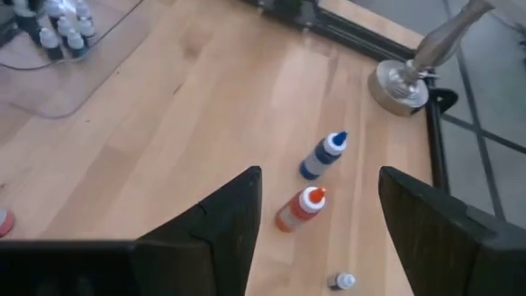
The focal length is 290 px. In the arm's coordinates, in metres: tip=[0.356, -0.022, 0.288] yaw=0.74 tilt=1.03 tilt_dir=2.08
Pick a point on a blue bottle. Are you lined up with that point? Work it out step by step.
Blue bottle: pixel (331, 146)
Where the gripper would land if lowered straight down: (206, 290)
Offset right in the image ≈ 0.121 m
Offset up in the image ≈ 0.163 m
Image right, in the arm's axes = (cos(yaw), sin(yaw)) = (cos(0.74), sin(0.74)) = (0.738, 0.674)
Image up, in the arm's axes = (-sin(yaw), cos(yaw)) = (-0.674, 0.738)
Move = offset right * image right + offset up * image up = 0.121 * (0.738, 0.674) + 0.163 * (-0.674, 0.738) = (-0.021, 0.202) m
Goal = tip + move = (0.356, -0.022) + (-0.021, 0.202) = (0.335, 0.180) m
Distance to move = sqrt((-0.021)^2 + 0.202^2) = 0.203 m
Lined up (within 0.02 m)? 0.203 >= 0.02, so no
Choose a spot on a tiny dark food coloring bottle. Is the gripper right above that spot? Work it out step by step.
Tiny dark food coloring bottle: pixel (343, 281)
Where the gripper would land if lowered straight down: (206, 290)
Offset right in the image ≈ 0.158 m
Offset up in the image ≈ 0.013 m
Image right, in the arm's axes = (cos(yaw), sin(yaw)) = (cos(0.74), sin(0.74)) = (0.738, 0.674)
Image up, in the arm's axes = (-sin(yaw), cos(yaw)) = (-0.674, 0.738)
Move = offset right * image right + offset up * image up = 0.158 * (0.738, 0.674) + 0.013 * (-0.674, 0.738) = (0.108, 0.116) m
Goal = tip + move = (0.356, -0.022) + (0.108, 0.116) = (0.464, 0.094) m
Distance to move = sqrt(0.108^2 + 0.116^2) = 0.158 m
Lined up (within 0.02 m)? 0.158 >= 0.02, so no
